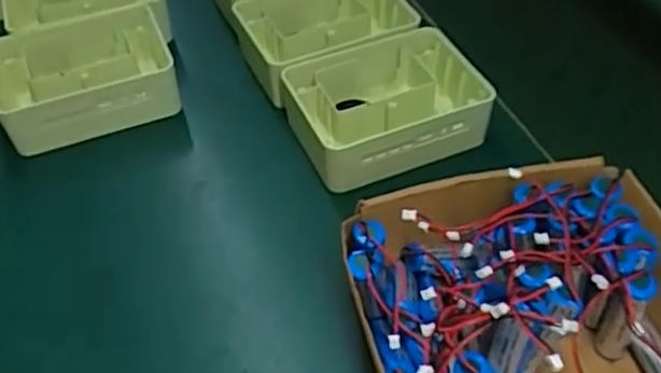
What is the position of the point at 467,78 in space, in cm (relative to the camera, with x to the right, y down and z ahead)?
(10.9, -8.6, 54.7)

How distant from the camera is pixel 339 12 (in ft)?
2.010

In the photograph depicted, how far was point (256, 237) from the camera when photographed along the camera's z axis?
19.70 inches

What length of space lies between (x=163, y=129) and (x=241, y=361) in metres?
0.235

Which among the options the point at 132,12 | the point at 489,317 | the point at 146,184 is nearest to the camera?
the point at 489,317

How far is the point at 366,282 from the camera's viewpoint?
38.6 centimetres

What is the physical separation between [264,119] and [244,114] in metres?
0.020

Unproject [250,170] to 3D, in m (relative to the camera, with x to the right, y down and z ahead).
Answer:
(-0.063, -0.012, 0.535)

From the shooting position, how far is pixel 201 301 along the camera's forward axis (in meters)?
0.485

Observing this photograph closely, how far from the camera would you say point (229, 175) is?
531 mm

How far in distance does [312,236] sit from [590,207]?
0.190 metres

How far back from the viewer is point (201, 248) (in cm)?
50.5

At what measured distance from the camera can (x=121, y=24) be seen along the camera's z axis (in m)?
0.604

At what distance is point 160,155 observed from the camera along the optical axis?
56.0 centimetres

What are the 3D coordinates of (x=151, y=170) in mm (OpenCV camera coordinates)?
(-143, -12, 546)

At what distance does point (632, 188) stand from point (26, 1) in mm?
594

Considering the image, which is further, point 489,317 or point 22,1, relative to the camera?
point 22,1

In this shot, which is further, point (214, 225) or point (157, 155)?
point (157, 155)

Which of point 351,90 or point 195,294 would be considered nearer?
point 195,294

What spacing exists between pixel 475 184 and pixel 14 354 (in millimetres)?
327

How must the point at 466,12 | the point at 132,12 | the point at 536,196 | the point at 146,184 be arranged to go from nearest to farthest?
the point at 536,196 < the point at 146,184 < the point at 132,12 < the point at 466,12

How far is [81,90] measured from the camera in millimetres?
540

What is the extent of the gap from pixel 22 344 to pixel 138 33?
0.920 feet
